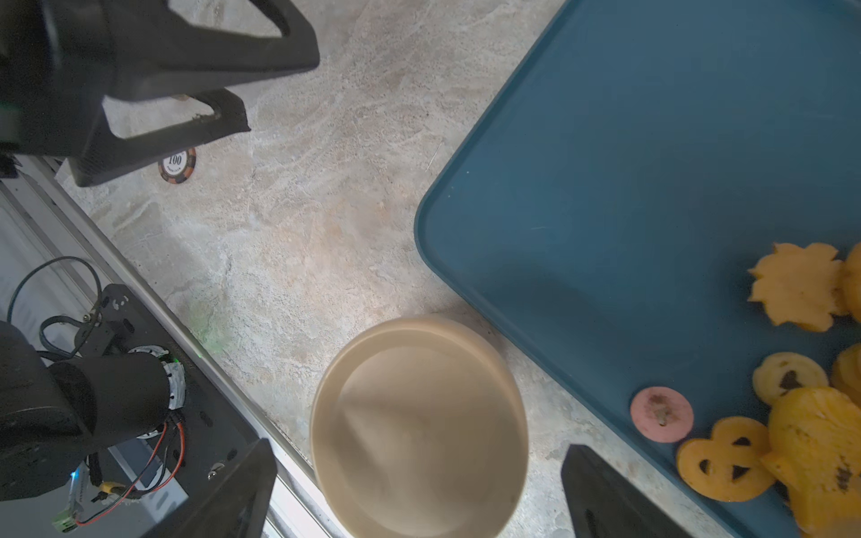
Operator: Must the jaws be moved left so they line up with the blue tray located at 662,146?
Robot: no
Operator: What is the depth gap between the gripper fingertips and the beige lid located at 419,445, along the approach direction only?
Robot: 1.1cm
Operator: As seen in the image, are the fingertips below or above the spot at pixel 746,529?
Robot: above
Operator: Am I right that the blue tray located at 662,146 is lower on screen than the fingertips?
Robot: no
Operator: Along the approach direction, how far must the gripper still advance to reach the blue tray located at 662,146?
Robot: 14.4cm
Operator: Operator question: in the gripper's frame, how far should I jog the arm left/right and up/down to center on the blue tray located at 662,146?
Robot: 15.2cm right, 7.6cm up
